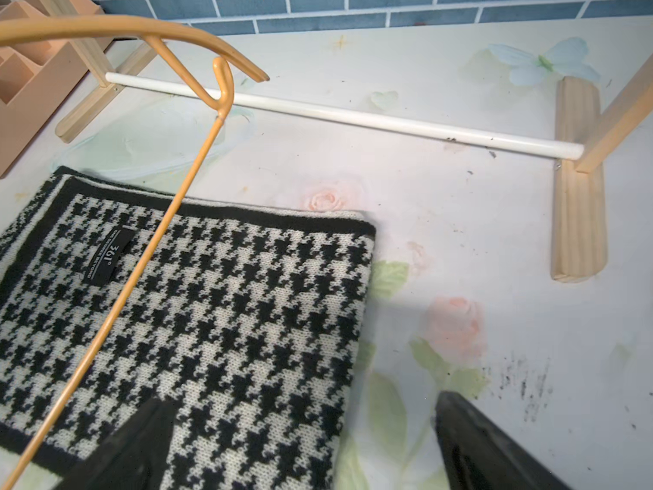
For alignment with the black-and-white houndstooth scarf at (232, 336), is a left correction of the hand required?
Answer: Yes
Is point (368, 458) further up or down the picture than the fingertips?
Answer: Down
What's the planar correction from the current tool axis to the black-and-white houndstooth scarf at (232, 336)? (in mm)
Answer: 49 mm to the left / 71 mm down
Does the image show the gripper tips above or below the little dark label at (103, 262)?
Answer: Below
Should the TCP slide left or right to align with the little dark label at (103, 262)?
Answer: Left
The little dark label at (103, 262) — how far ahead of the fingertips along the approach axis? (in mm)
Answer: 166 mm
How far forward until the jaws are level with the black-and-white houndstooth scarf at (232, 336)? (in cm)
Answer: 10.4 cm
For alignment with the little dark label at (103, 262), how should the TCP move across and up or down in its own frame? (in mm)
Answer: 179 mm to the left / 48 mm down
